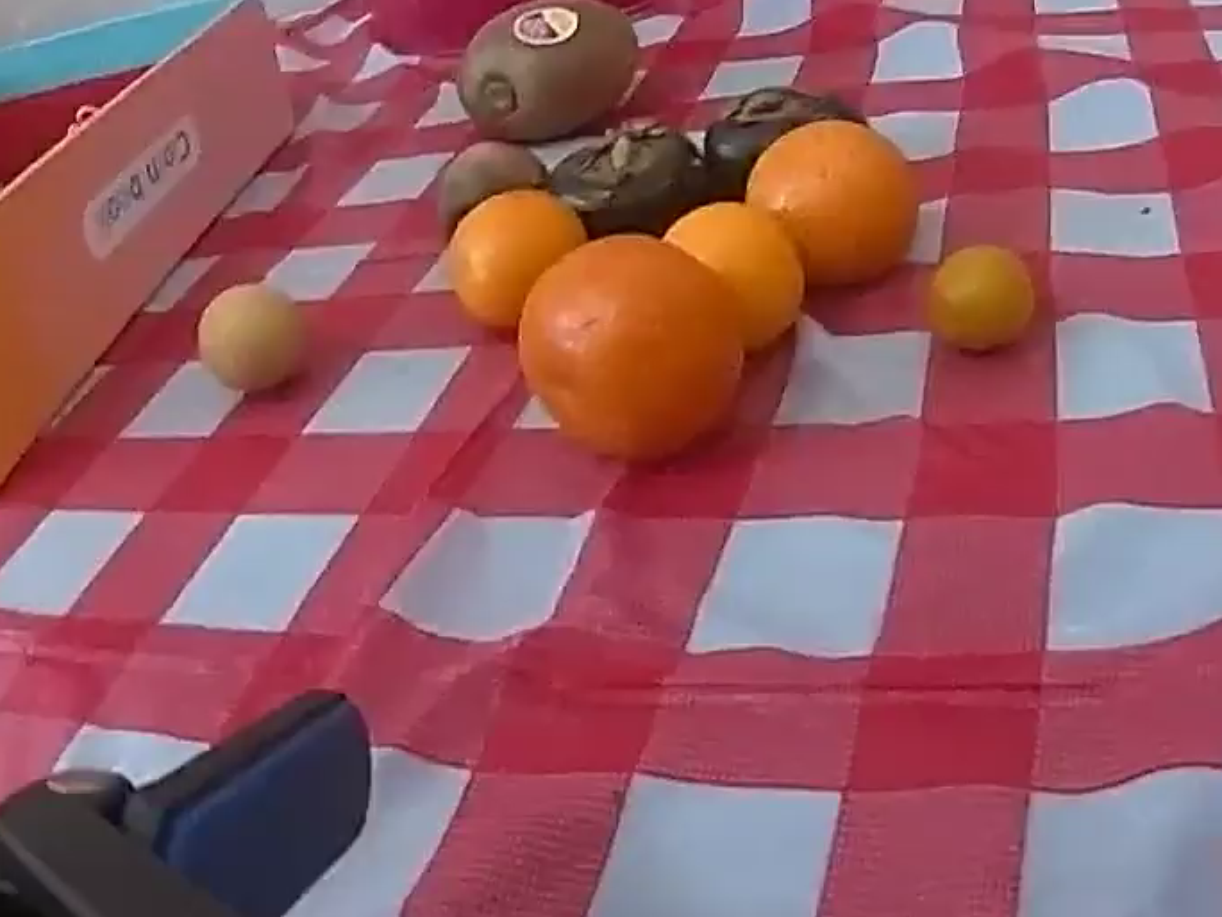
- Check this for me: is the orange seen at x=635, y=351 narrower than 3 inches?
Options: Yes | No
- Yes
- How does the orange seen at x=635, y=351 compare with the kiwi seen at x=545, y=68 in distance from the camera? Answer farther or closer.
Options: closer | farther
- closer
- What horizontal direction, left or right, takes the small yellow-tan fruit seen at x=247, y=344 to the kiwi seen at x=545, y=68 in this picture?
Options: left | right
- right
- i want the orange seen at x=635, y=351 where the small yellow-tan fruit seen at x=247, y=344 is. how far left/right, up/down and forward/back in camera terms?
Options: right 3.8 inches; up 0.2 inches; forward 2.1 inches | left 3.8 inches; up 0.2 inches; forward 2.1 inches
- left 3.8 inches; up 0.2 inches; forward 2.1 inches
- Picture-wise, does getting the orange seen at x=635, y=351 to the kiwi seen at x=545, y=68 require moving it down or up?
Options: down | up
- up
